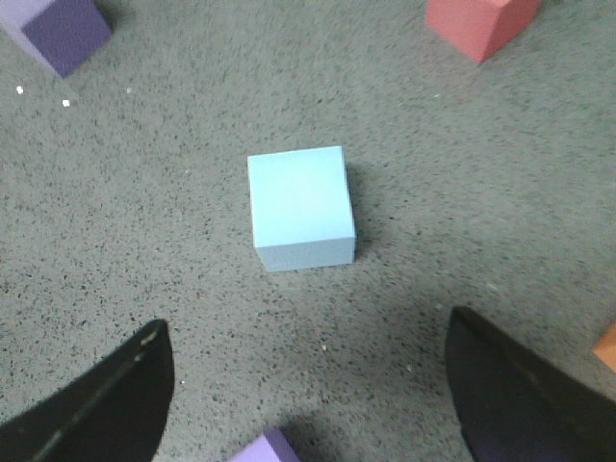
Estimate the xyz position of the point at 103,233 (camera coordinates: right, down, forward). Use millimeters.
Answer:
(-148, 10, 350)

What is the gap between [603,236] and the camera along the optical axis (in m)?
0.326

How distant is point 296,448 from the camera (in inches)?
11.45

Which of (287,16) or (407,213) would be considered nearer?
(407,213)

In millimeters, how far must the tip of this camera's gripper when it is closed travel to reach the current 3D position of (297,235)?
163

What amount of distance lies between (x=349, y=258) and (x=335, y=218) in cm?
4.8

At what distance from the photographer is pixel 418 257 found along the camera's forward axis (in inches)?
12.96

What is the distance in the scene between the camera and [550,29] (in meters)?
0.392

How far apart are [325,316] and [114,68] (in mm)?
275

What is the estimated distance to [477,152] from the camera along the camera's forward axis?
355 mm

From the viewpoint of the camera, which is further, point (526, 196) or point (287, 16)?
point (287, 16)

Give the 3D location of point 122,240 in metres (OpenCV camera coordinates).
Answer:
(-0.133, 0.015, 0.347)

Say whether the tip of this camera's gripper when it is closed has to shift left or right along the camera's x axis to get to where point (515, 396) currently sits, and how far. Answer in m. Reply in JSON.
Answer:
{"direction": "right", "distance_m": 0.033}

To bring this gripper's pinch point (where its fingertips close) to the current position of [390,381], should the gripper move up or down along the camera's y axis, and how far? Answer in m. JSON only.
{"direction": "down", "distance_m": 0.070}

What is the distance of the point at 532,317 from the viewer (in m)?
0.310

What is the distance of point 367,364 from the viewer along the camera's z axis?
1.004 feet

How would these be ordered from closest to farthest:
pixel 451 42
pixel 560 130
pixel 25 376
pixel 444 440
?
pixel 444 440
pixel 25 376
pixel 560 130
pixel 451 42

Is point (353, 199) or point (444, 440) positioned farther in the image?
point (353, 199)

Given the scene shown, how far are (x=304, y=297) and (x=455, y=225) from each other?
0.118 meters

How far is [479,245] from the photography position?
0.329m

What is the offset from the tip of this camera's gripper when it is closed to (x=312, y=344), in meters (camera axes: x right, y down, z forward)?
(0.002, 0.050, 0.196)

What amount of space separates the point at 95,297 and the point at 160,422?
0.843 ft

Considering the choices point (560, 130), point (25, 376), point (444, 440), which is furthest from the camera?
point (560, 130)

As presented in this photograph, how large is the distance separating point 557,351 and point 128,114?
35.7 centimetres

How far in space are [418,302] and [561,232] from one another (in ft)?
0.366

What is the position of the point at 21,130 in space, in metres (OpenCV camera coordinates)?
(-0.229, -0.072, 0.387)

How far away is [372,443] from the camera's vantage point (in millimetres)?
289
